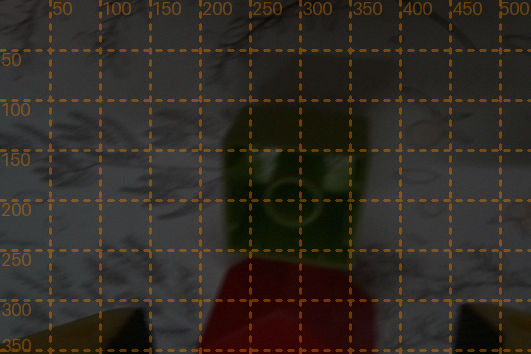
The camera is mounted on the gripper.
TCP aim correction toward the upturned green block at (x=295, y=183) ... 0.002 m left, then 0.016 m up
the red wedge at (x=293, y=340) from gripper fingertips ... 0.025 m
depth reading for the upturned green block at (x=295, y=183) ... 0.113 m
